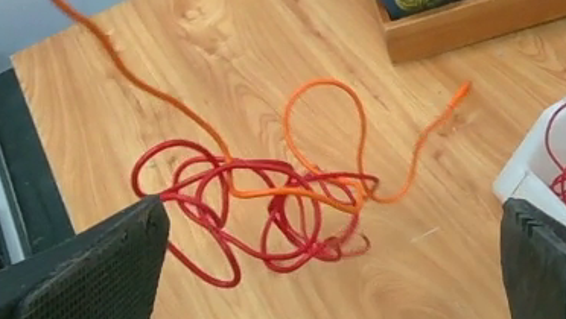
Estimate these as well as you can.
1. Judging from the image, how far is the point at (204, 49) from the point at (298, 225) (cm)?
around 21.1 cm
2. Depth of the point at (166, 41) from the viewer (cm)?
around 61.6 cm
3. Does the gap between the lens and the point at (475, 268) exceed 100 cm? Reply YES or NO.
NO
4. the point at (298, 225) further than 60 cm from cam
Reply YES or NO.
NO
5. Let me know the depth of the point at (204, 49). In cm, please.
around 59.9 cm
